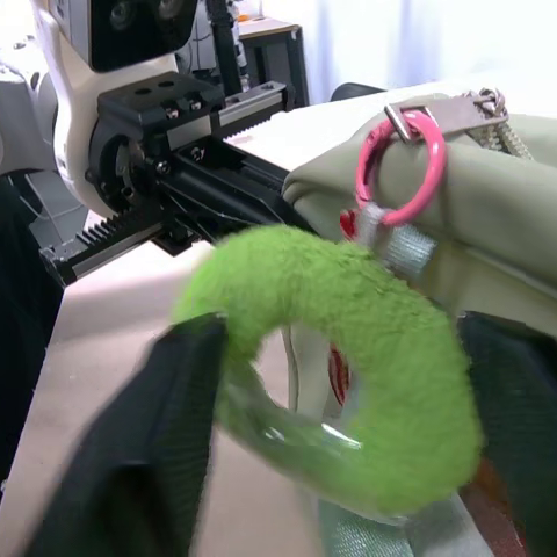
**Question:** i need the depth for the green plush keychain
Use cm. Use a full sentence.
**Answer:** Relative to the camera, the green plush keychain sits at a depth of 9.3 centimeters.

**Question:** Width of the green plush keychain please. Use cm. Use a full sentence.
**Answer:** The true width of the green plush keychain is 7.2 centimeters.

